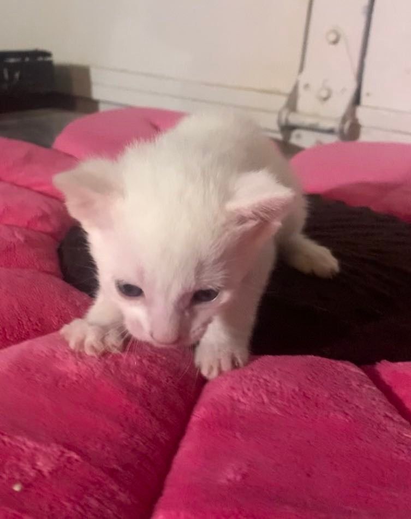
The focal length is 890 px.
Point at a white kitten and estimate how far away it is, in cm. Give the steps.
Pixel: (188, 237)
Endpoints: (94, 353), (267, 139)
Span in the image = sqrt((267 - 94)^2 + (353 - 139)^2) = 275 px
Physical span ≈ 12.5 cm
Distance = focal length * physical span / span in the image = 890 * 12.5 / 275 = 40.5 cm
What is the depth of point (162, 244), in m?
0.377
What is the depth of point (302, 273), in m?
0.520
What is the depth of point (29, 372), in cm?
39.3
